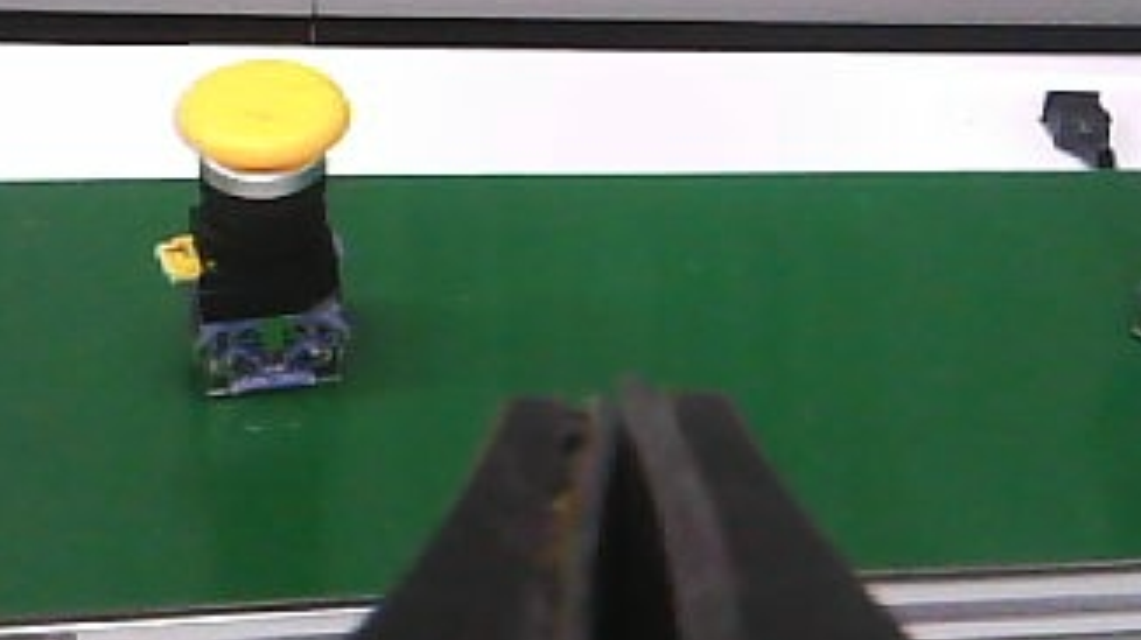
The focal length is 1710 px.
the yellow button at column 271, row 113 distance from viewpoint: 0.379 metres.
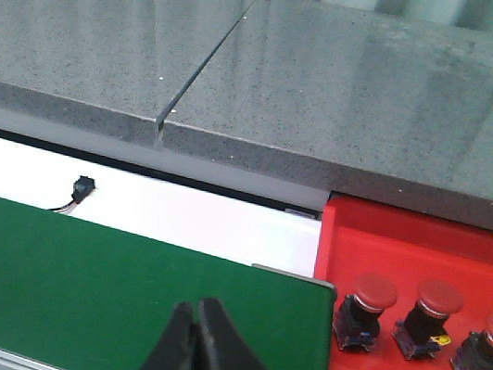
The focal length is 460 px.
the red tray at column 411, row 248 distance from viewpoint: 0.558 metres.
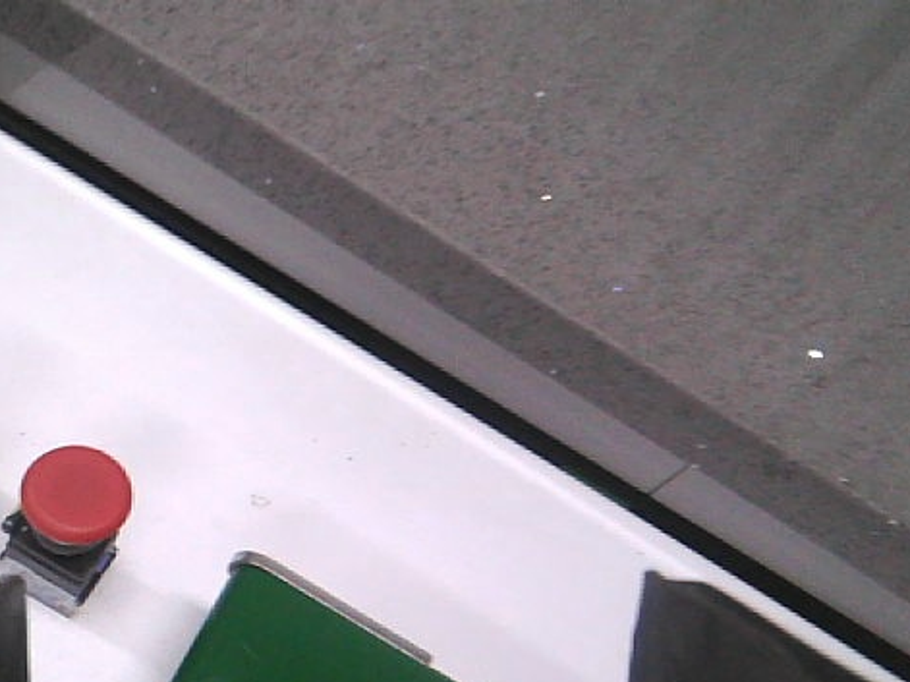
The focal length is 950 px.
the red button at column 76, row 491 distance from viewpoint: 0.334 metres.
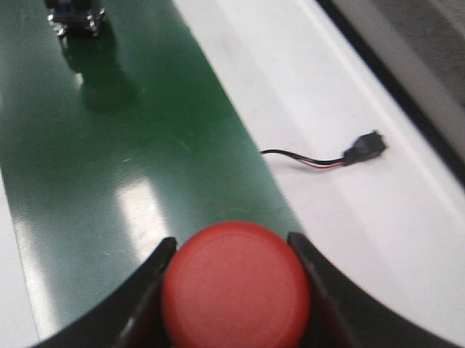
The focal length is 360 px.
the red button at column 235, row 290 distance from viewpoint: 0.085 metres.
